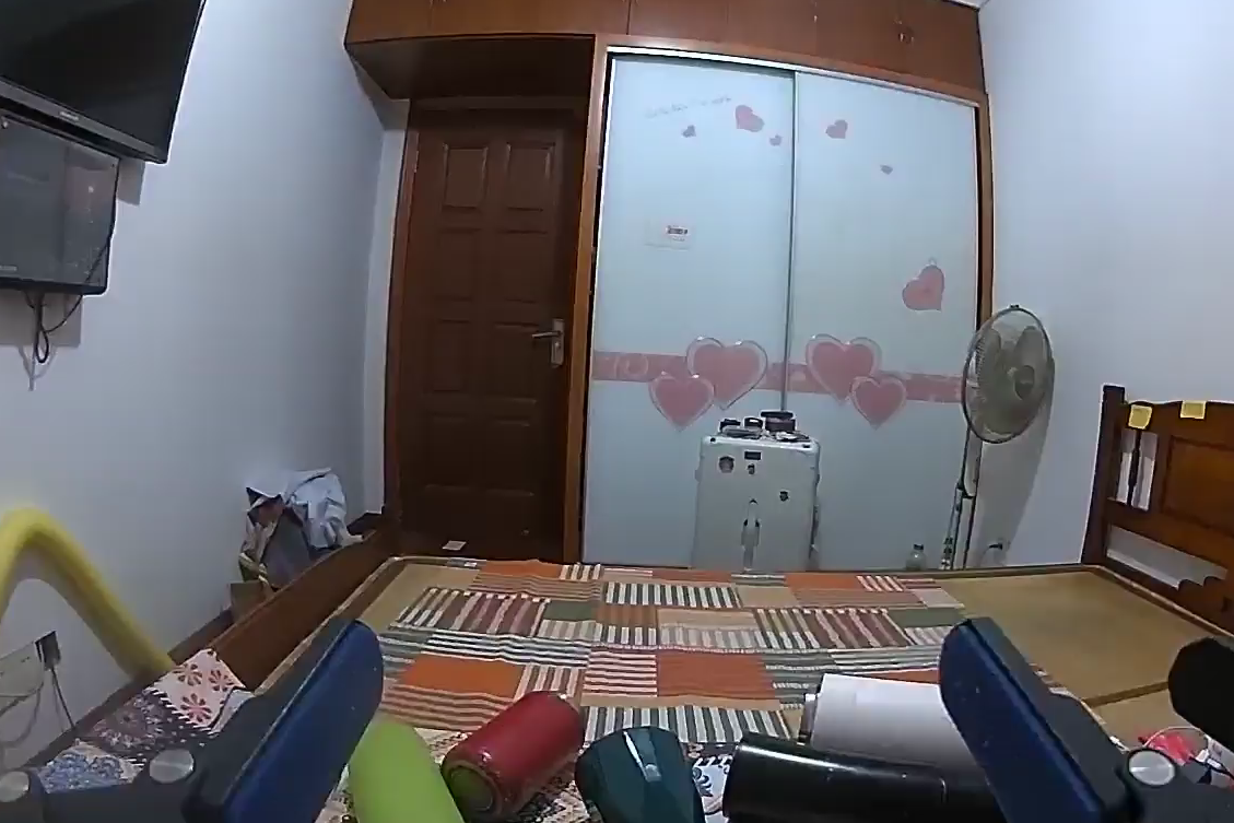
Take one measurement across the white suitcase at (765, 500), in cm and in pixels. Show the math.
Actual span ≈ 36.6 cm
Edge pixels: (696, 496), (816, 504)
Apparent span = √((816 − 696)² + (504 − 496)²) = 120 px
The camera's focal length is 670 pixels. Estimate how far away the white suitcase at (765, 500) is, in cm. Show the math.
Depth = focal length × actual span ÷ apparent span = 670 × 36.6 ÷ 120 = 204.3 cm
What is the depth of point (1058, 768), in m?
0.07
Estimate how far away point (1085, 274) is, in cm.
175.5
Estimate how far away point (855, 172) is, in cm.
229.8
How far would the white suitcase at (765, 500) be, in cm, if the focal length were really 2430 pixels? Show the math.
Depth = focal length × actual span ÷ apparent span = 2430 × 36.6 ÷ 120 = 741.1 cm
